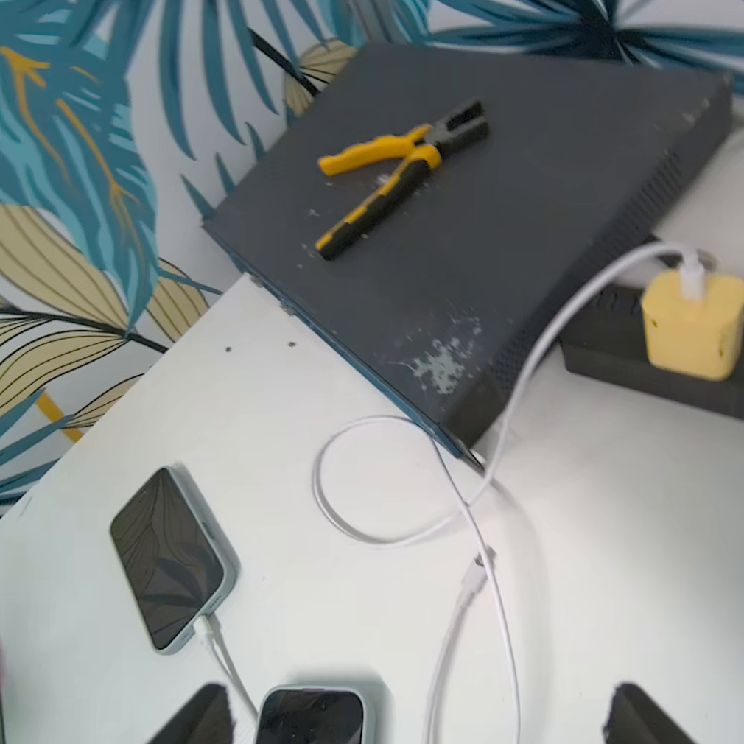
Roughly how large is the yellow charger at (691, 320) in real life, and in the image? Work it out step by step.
Actual size ≈ 5.6 cm
Edge pixels: (682, 373), (701, 266)
Size in pixels = √((701 − 682)² + (373 − 266)²) = 109 px
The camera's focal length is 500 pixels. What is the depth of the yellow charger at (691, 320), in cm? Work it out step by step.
Distance from the camera = focal length × actual size / size in pixels = 500 × 5.6 / 109 = 25.7 cm
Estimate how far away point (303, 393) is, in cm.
43.3
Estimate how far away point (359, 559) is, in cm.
33.1
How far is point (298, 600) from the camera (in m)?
0.335
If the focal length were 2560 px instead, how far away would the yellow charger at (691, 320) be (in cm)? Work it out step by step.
Distance from the camera = focal length × actual size / size in pixels = 2560 × 5.6 / 109 = 131.5 cm
